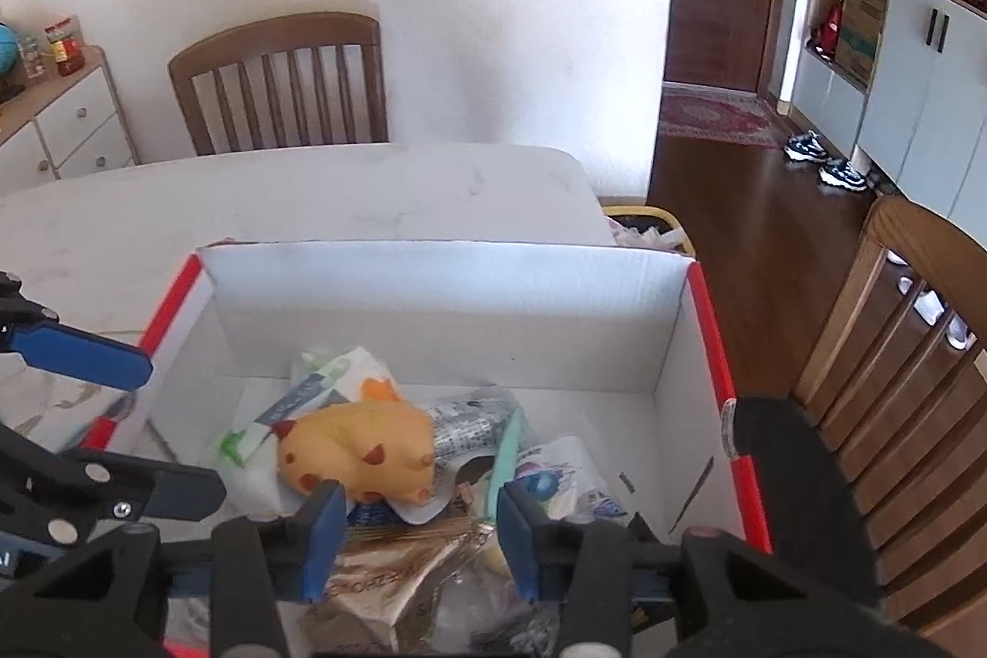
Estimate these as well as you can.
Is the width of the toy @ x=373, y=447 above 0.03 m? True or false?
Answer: True
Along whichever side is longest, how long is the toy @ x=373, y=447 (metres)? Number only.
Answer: 0.070
